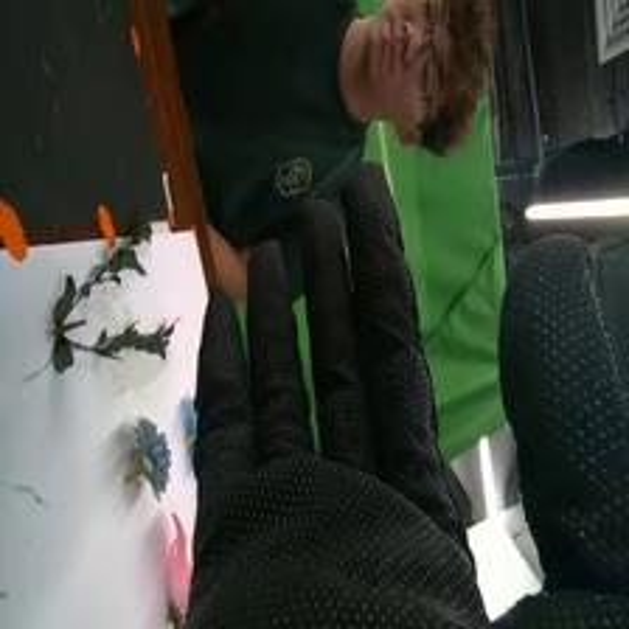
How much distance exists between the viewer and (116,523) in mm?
207

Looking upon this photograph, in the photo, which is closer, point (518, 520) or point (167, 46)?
point (167, 46)

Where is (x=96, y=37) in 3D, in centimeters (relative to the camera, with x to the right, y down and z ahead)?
(-18.9, -13.3, 27.0)

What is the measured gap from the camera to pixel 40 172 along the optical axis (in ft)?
0.627

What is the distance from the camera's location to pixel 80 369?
19.8cm

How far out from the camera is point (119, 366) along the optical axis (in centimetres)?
23.5

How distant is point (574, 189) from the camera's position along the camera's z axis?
166.5cm

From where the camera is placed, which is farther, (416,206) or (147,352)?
(416,206)

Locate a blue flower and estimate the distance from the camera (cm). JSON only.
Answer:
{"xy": [150, 456], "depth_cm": 22.4}

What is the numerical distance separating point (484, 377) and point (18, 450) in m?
1.447

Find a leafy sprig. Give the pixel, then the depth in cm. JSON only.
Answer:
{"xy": [63, 327], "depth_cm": 18.9}

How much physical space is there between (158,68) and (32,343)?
0.291m

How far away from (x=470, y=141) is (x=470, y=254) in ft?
0.850

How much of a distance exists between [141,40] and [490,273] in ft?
4.275

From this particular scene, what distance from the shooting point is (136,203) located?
0.291 m

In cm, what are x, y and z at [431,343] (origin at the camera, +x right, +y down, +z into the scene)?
(48.9, 7.6, 136.8)

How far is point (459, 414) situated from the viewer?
1.352m

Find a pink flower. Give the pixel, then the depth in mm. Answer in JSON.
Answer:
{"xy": [178, 568], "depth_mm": 251}

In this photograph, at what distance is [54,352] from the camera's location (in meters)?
0.180

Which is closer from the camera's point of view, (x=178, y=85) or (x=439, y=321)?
(x=178, y=85)
